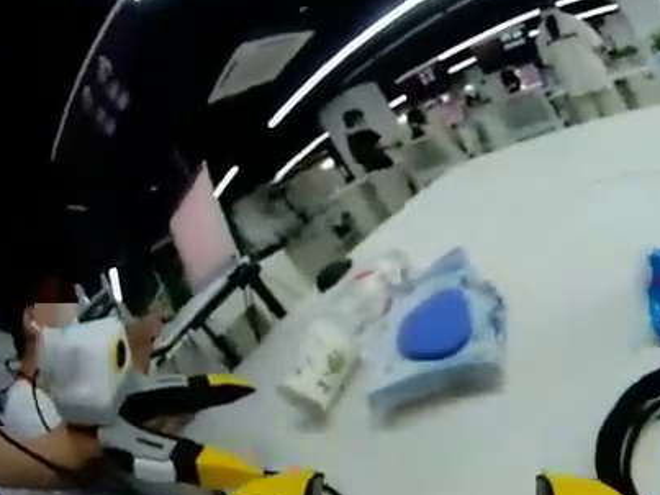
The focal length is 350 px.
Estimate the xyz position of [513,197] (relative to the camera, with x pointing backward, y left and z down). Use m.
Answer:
(-0.542, -0.312, -0.098)

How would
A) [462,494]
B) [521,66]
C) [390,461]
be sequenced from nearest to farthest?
[462,494] < [390,461] < [521,66]

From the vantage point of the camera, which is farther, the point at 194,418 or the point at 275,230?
the point at 275,230

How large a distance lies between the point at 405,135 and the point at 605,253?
2.779 m

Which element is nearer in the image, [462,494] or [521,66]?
[462,494]

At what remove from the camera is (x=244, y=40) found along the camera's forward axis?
2623mm

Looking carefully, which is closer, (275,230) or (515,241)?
(515,241)

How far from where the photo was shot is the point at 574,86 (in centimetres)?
192.4

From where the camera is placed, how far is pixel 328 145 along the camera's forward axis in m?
5.222

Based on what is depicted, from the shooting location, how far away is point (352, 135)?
346.5 cm

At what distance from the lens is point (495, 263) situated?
373mm

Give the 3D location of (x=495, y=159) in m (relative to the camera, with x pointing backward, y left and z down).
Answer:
(-0.949, -0.481, -0.285)

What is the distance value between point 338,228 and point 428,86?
2225 mm

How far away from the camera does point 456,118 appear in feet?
10.870

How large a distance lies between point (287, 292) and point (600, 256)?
2.028 meters

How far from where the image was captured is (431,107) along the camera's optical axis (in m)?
3.389

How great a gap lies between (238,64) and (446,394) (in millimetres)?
3399

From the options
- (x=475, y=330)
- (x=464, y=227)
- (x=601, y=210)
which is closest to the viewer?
(x=475, y=330)

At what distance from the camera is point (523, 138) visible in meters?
2.391

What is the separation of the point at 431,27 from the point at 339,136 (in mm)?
2200

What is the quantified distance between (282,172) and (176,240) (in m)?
4.476

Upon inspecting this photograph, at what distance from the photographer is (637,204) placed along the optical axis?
281 mm

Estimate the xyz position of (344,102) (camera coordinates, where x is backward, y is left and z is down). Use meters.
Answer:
(-5.022, -0.110, -2.229)
